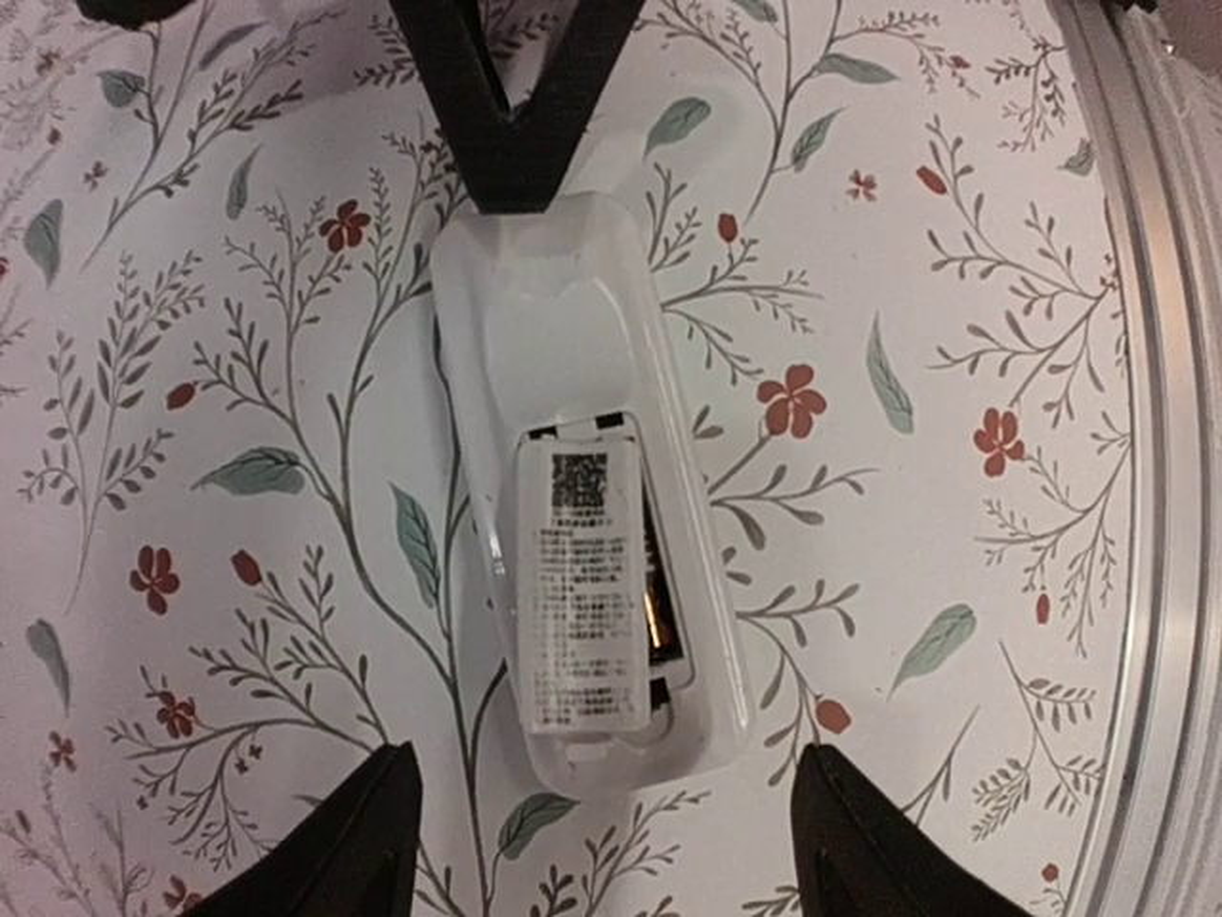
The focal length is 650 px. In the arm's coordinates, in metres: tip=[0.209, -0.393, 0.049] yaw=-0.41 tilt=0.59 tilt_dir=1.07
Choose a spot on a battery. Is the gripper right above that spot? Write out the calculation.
Battery: at (663, 598)
Where the gripper would land: (598, 736)
Error right in the image ~ 0.013 m
Error up in the image ~ 0.028 m
Image right, in the arm's axes = (cos(yaw), sin(yaw)) = (cos(-0.41), sin(-0.41)) = (0.917, -0.399)
Image up, in the arm's axes = (-sin(yaw), cos(yaw)) = (0.399, 0.917)
Move = error right * image right + error up * image up = 0.013 * (0.917, -0.399) + 0.028 * (0.399, 0.917) = (0.023, 0.020) m
Target = tip + move = (0.209, -0.393) + (0.023, 0.020) = (0.232, -0.373) m
Distance to move = sqrt(0.023**2 + 0.020**2) = 0.030 m
Lined up (within 0.02 m)? 0.030 >= 0.02, so no
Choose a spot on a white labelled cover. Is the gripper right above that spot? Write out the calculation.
White labelled cover: at (583, 583)
Where the gripper would land: (598, 736)
Error right in the image ~ -0.003 m
Error up in the image ~ 0.031 m
Image right, in the arm's axes = (cos(yaw), sin(yaw)) = (cos(-0.41), sin(-0.41)) = (0.917, -0.399)
Image up, in the arm's axes = (-sin(yaw), cos(yaw)) = (0.399, 0.917)
Move = error right * image right + error up * image up = -0.003 * (0.917, -0.399) + 0.031 * (0.399, 0.917) = (0.010, 0.030) m
Target = tip + move = (0.209, -0.393) + (0.010, 0.030) = (0.219, -0.363) m
Distance to move = sqrt(0.010**2 + 0.030**2) = 0.032 m
Lined up (within 0.02 m)? 0.032 >= 0.02, so no
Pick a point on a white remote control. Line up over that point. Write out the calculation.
White remote control: at (575, 365)
Where the gripper would land: (598, 736)
Error right in the image ~ -0.005 m
Error up in the image ~ 0.074 m
Image right, in the arm's axes = (cos(yaw), sin(yaw)) = (cos(-0.41), sin(-0.41)) = (0.917, -0.399)
Image up, in the arm's axes = (-sin(yaw), cos(yaw)) = (0.399, 0.917)
Move = error right * image right + error up * image up = -0.005 * (0.917, -0.399) + 0.074 * (0.399, 0.917) = (0.025, 0.070) m
Target = tip + move = (0.209, -0.393) + (0.025, 0.070) = (0.234, -0.323) m
Distance to move = sqrt(0.025**2 + 0.070**2) = 0.074 m
Already lined up (within 0.02 m)? 0.074 >= 0.02, so no
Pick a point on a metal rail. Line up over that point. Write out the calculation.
Metal rail: at (1165, 480)
Where the gripper would land: (598, 736)
Error right in the image ~ 0.186 m
Error up in the image ~ 0.054 m
Image right, in the arm's axes = (cos(yaw), sin(yaw)) = (cos(-0.41), sin(-0.41)) = (0.917, -0.399)
Image up, in the arm's axes = (-sin(yaw), cos(yaw)) = (0.399, 0.917)
Move = error right * image right + error up * image up = 0.186 * (0.917, -0.399) + 0.054 * (0.399, 0.917) = (0.192, -0.025) m
Target = tip + move = (0.209, -0.393) + (0.192, -0.025) = (0.401, -0.418) m
Distance to move = sqrt(0.192**2 + (-0.025)**2) = 0.194 m
Already lined up (within 0.02 m)? 0.194 >= 0.02, so no
